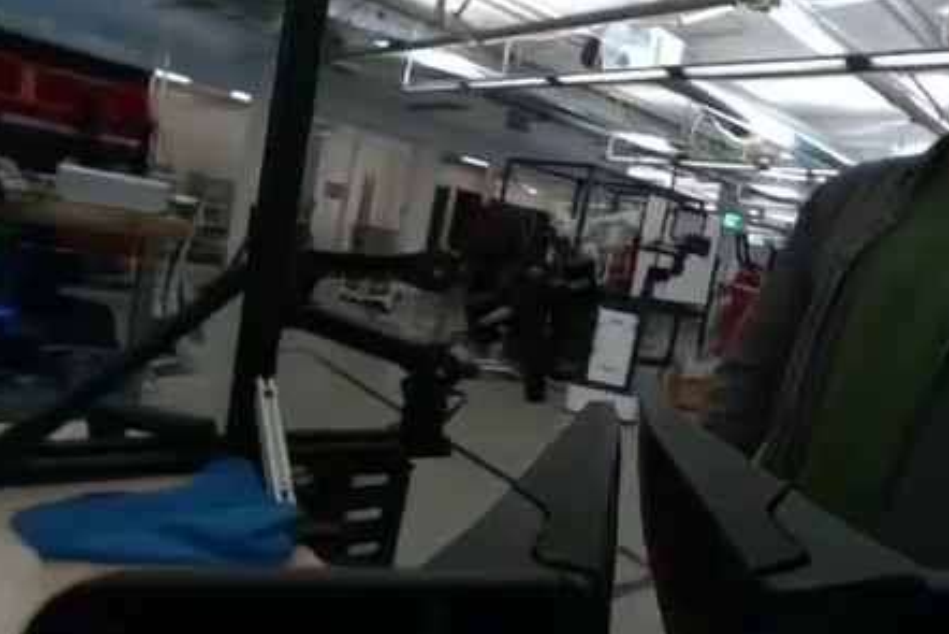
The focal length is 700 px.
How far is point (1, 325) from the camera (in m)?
2.434
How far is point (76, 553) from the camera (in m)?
0.543
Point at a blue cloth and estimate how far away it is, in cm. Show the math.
Location: (211, 521)
Endpoints: (27, 507), (297, 514)
Apparent span = √((297 - 27)² + (514 - 507)²) = 270 px
Real span ≈ 22.4 cm
Depth = focal length × real span / apparent span = 700 × 22.4 / 270 = 58.1 cm
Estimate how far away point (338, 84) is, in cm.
495.0
